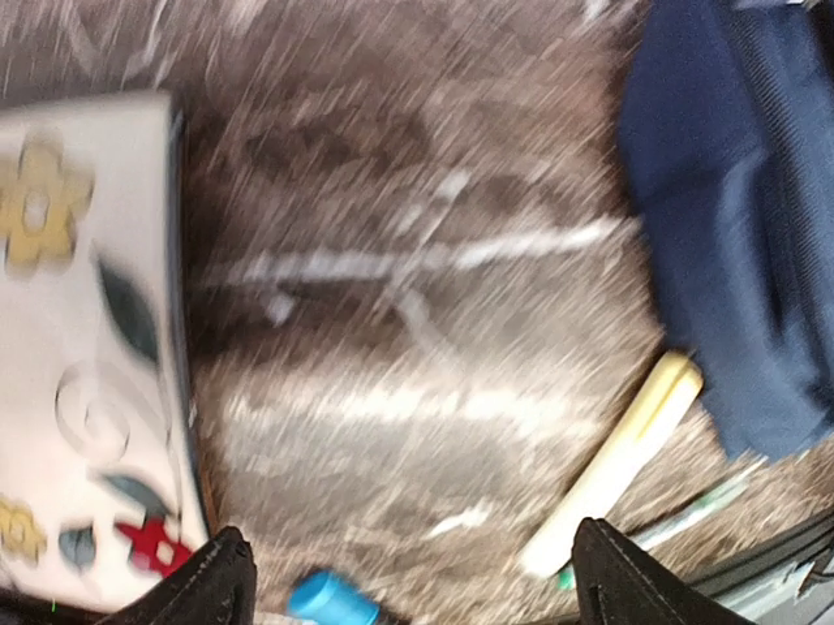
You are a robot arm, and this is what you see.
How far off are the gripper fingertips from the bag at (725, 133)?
14.6 centimeters.
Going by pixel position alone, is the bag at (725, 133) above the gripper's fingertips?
Yes.
